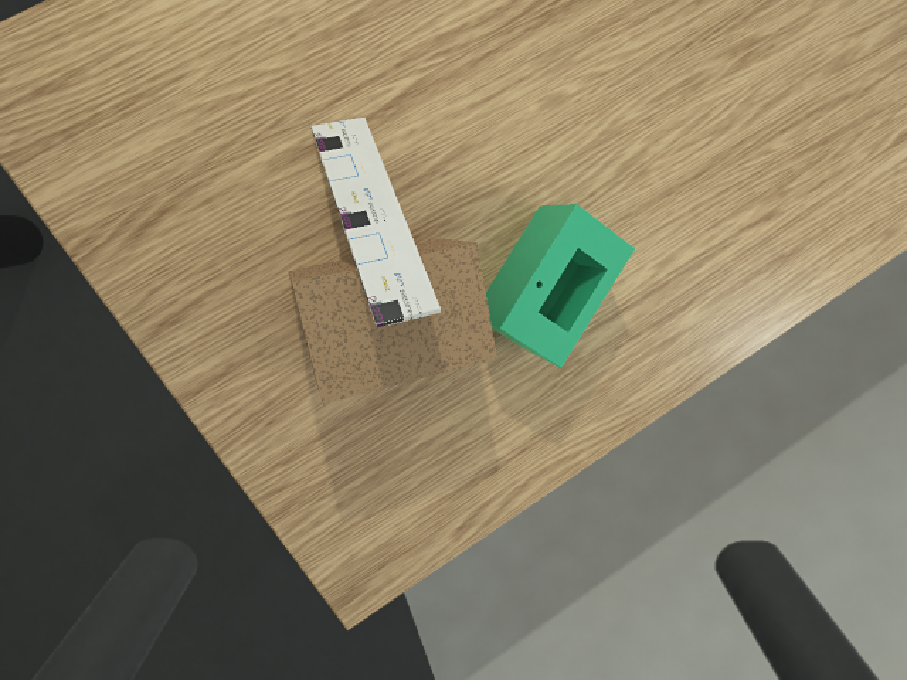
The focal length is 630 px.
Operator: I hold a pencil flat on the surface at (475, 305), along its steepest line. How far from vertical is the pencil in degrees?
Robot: 90 deg
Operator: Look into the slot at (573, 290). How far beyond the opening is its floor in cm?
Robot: 5.0cm
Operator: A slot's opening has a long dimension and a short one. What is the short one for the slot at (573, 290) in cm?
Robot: 3.2cm
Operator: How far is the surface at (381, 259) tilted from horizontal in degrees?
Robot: 44 deg
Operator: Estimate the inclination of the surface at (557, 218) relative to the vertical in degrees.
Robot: 0 deg
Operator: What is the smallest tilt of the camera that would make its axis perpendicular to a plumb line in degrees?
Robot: 71 deg
